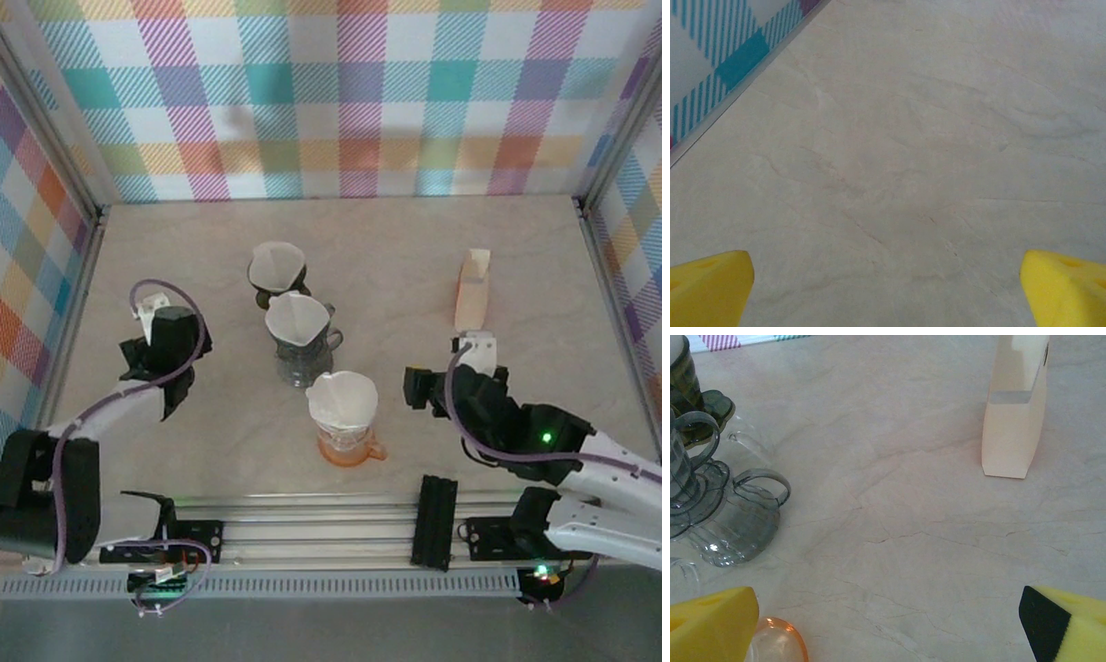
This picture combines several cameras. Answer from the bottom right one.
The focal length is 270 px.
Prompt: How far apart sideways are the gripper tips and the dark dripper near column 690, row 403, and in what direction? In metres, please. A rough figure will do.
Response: Left 0.20 meters.

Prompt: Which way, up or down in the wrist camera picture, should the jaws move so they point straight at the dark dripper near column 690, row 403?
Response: Up.

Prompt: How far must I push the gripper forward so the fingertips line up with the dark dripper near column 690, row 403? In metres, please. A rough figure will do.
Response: Approximately 0.21 meters.

